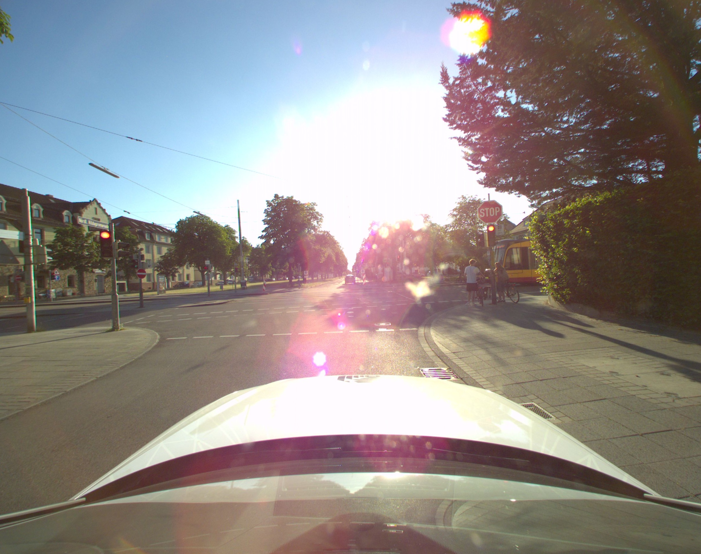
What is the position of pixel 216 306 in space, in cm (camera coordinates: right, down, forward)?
(-768, 170, 1447)

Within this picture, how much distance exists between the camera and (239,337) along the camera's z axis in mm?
6744

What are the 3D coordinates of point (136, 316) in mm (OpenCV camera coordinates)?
(-10161, 1863, 12187)

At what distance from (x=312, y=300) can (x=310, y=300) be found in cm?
20

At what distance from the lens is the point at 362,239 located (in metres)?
58.2

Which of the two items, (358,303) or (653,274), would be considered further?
(358,303)

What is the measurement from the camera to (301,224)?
123ft

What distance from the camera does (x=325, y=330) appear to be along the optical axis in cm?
747

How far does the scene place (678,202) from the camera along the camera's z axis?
4.45m

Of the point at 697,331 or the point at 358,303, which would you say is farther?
the point at 358,303

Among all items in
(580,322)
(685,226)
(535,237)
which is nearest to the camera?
(685,226)

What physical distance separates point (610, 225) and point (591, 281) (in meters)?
1.47

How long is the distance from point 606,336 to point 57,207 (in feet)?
226

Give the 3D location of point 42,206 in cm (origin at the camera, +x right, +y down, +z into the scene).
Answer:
(-4970, -1084, 4164)

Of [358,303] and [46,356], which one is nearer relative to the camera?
[46,356]

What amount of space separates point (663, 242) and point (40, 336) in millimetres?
15385

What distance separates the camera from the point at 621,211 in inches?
213

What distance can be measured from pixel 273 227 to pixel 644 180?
3679 centimetres

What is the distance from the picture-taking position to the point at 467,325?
22.6 ft

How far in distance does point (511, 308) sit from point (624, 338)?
4.08 m

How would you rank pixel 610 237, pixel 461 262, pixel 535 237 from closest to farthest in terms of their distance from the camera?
1. pixel 610 237
2. pixel 535 237
3. pixel 461 262

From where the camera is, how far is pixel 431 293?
16531mm

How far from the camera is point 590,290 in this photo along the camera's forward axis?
6607 mm
